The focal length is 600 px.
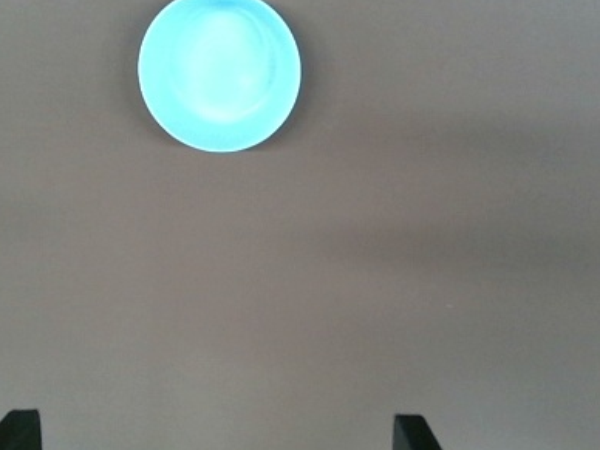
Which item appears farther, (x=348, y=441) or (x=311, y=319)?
(x=348, y=441)

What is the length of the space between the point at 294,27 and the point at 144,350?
32.8 cm

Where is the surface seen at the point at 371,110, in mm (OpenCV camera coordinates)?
(58, -94, 493)

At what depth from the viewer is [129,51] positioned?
1.518ft

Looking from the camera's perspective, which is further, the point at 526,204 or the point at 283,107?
the point at 526,204

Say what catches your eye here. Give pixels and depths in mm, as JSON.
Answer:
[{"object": "blue bowl", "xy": [221, 68], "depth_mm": 470}]

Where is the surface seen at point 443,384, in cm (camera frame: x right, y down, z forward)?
(14.0, 15.7, 60.3)

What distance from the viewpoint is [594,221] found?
1.780 feet

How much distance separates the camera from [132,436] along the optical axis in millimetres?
609

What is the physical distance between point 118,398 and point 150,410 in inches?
1.37

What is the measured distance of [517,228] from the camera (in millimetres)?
541

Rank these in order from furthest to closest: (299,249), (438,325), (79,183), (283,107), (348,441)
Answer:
1. (348,441)
2. (438,325)
3. (299,249)
4. (79,183)
5. (283,107)

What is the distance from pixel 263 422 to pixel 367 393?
10.9 centimetres

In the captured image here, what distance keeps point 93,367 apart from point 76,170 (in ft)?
0.655

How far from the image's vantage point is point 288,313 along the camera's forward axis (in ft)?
1.843

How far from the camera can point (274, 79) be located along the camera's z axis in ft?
1.542

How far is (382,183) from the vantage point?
51.8cm

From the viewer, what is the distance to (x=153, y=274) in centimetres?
53.9
